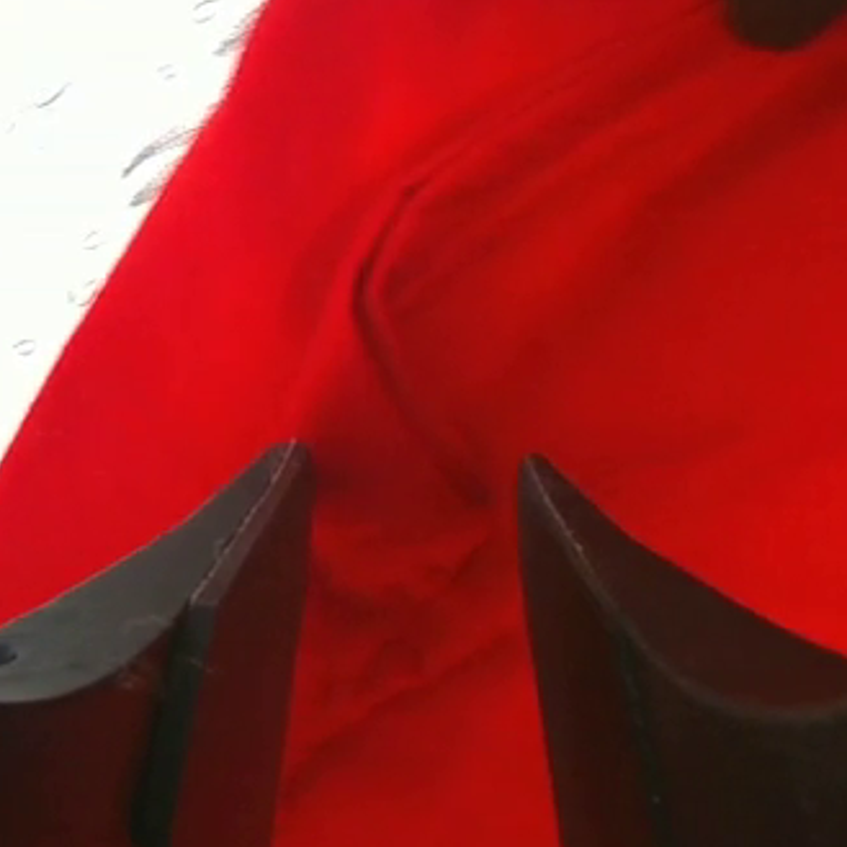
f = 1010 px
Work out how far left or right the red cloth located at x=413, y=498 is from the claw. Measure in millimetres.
1 mm to the right
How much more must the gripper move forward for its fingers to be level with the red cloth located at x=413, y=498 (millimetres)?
14 mm
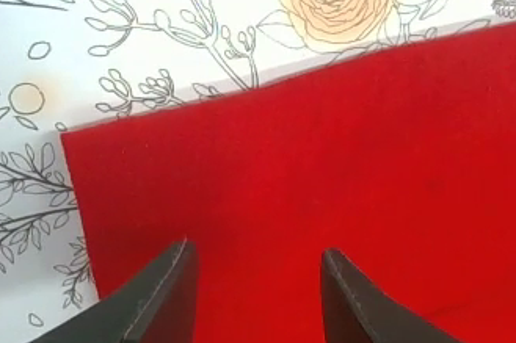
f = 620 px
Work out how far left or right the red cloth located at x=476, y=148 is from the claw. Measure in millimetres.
75 mm to the right
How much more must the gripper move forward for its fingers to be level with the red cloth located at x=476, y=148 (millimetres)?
61 mm
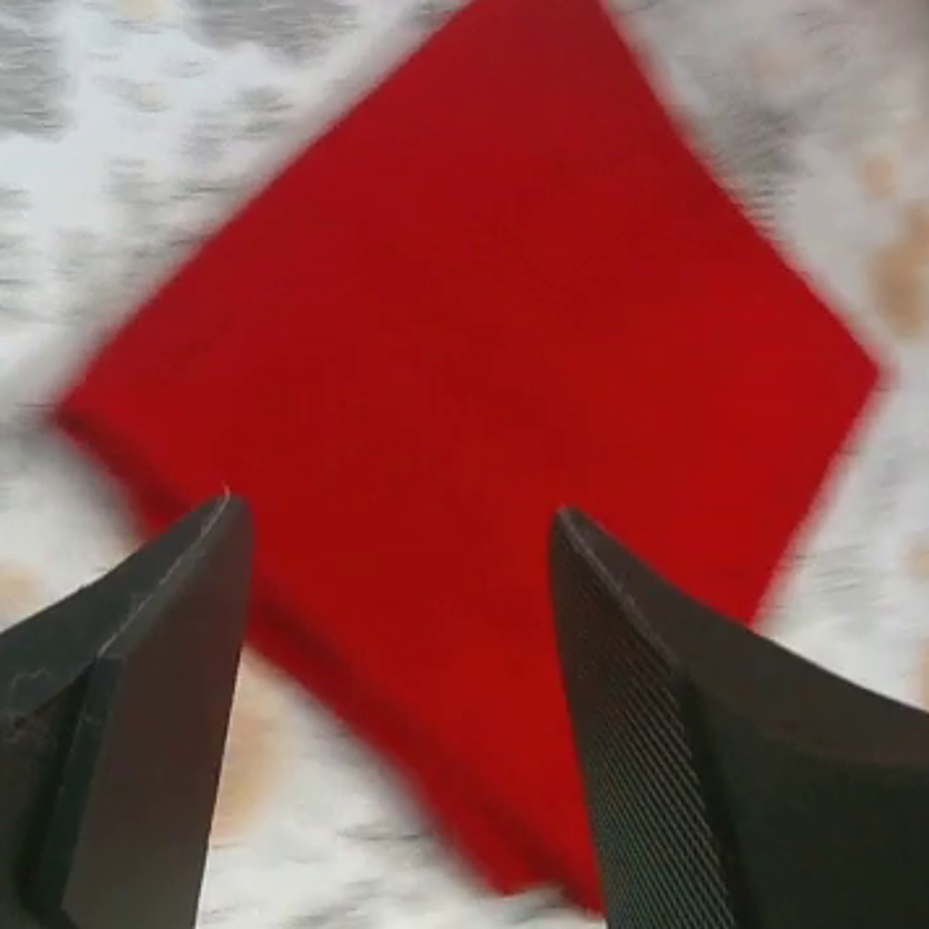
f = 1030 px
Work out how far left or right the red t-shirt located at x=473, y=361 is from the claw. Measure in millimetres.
24 mm to the right
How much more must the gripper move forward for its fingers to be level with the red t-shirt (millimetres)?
132 mm
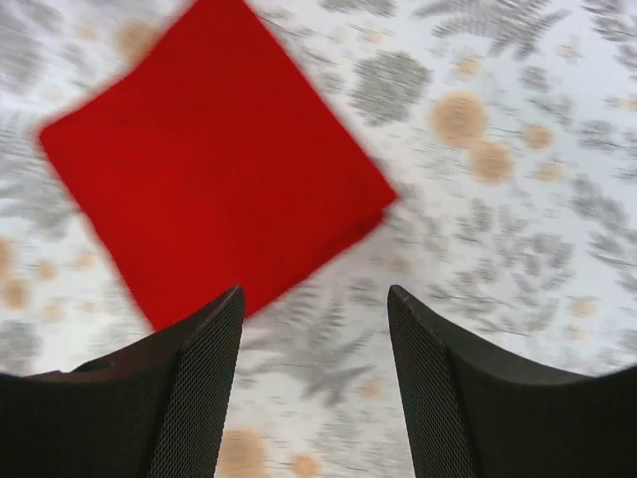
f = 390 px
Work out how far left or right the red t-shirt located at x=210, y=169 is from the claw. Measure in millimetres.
89 mm to the left
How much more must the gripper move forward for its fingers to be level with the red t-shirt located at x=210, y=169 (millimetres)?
172 mm
